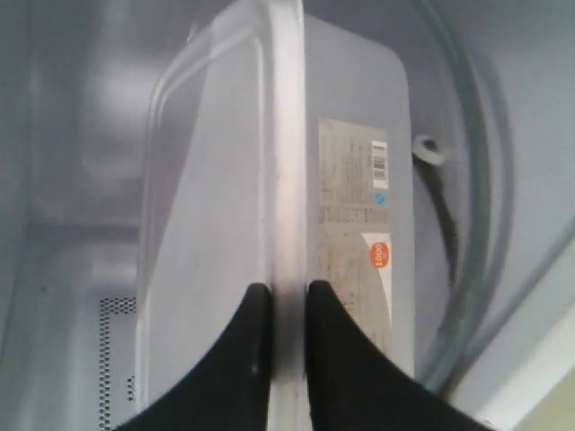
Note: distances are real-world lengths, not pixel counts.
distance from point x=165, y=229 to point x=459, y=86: 5.7 inches
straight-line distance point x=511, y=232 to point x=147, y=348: 7.3 inches
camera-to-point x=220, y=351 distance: 3.2 inches
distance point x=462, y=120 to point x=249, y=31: 3.8 inches
